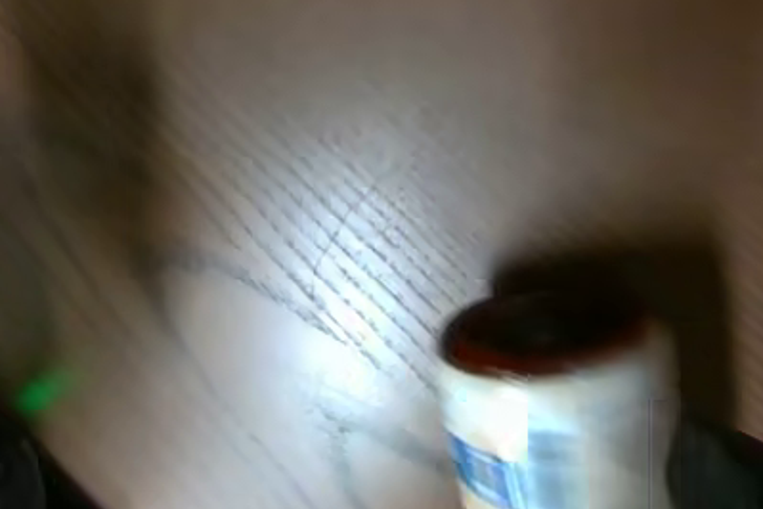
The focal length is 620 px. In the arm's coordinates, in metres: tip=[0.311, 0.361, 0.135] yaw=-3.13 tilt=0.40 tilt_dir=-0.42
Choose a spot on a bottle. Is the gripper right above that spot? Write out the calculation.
Bottle: at (555, 448)
Spot straight below the gripper: (481, 256)
Offset right in the picture ≈ 0.031 m
Offset up in the picture ≈ -0.030 m
Picture right, in the arm's axes = (cos(yaw), sin(yaw)) = (cos(-3.13), sin(-3.13)) = (-1.000, -0.012)
Picture up, in the arm's axes = (-sin(yaw), cos(yaw)) = (0.012, -1.000)
Move = offset right × picture right + offset up × picture up = 0.031 × (-1.000, -0.012) + (-0.030) × (0.012, -1.000) = (-0.031, 0.030) m
Goal = tip + move = (0.311, 0.361) + (-0.031, 0.030) = (0.280, 0.391) m
Length of the move = √((-0.031)² + 0.030²) = 0.043 m
Lined up (within 0.02 m)? 0.043 ≥ 0.02, so no
